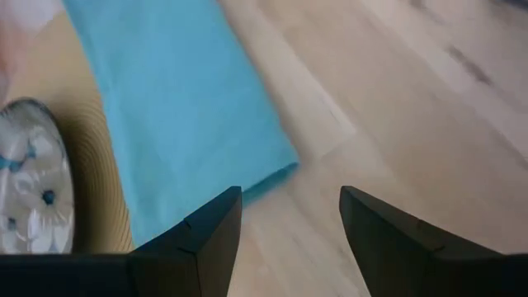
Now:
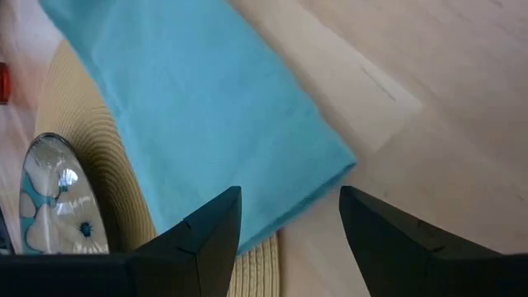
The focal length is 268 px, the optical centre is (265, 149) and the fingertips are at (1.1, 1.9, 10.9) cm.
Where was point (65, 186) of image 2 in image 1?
[33, 153]
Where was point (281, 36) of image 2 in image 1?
[262, 58]
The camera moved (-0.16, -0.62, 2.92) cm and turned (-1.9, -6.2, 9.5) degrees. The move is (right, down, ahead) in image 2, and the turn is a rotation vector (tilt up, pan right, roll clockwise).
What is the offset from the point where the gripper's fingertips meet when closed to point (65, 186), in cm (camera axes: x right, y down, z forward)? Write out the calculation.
Same point in image 1: (33, 153)
Lens distortion: small
Corrected for the turn = (33, 153) rotated by (1.9, 6.2, -9.5) degrees = (83, 177)
Shift in x = 83 - 65 = 18 px
Pixels from centre = 83 - 265 = -182 px
Depth = (focal length * move right - pixels from centre * move ahead) / shift = (268 * (-0.16) - (-182) * 2.92) / 18 = (-42.88 - (-531.44)) / 18 = 488.56 / 18 = 27.1 cm
Right of the camera ~ -20.5 cm
Down from the camera ~ 3.8 cm
From the fingertips = (right, down, depth) - fingertips = (-20.5, 3.8, 27.1) - (1.1, 1.9, 10.9) = (-21.6, 1.9, 16.2) cm
Between the fingers? no
